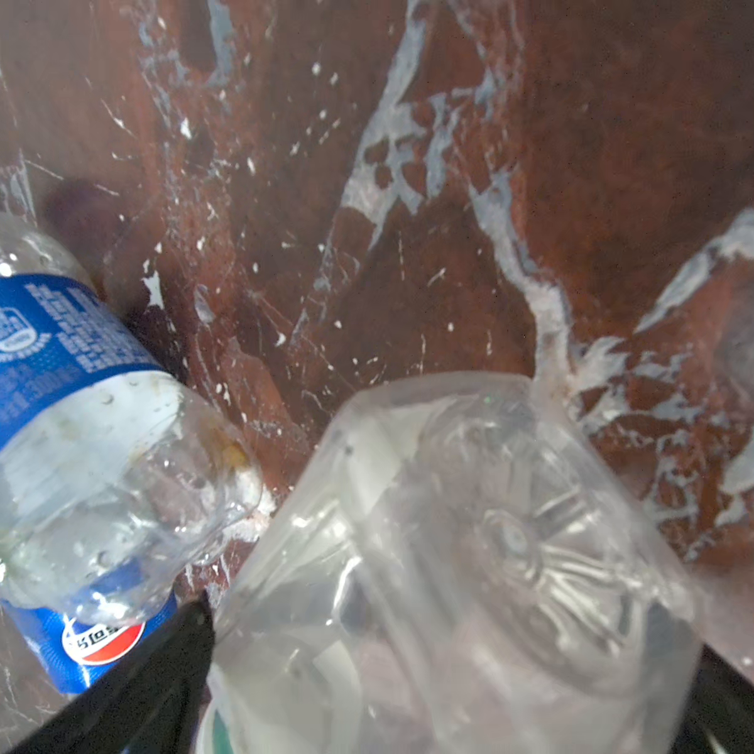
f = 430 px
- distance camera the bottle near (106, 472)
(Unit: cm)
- 10.6 cm
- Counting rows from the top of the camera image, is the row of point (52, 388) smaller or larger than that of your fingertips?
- Smaller
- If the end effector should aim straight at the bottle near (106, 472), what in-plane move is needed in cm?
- Left 7.6 cm; up 2.0 cm
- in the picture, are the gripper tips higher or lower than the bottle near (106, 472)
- Lower
